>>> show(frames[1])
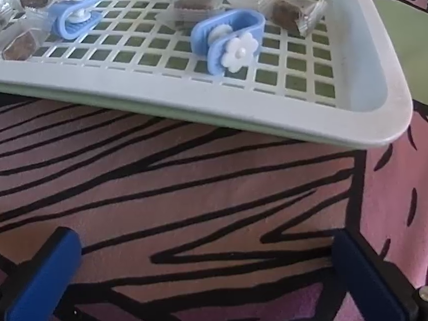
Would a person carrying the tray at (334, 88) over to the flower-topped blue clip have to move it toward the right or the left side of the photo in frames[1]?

Left

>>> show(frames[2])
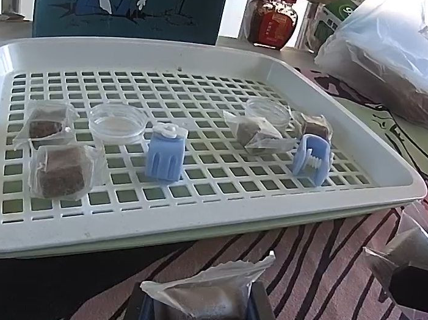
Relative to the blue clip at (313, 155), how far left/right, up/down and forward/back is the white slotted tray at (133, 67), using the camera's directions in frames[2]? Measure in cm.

Left by 14.6 cm, then up by 9.5 cm, then forward by 8.1 cm

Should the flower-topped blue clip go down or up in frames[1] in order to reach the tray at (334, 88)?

Down

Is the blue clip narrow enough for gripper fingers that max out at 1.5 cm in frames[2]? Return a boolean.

False

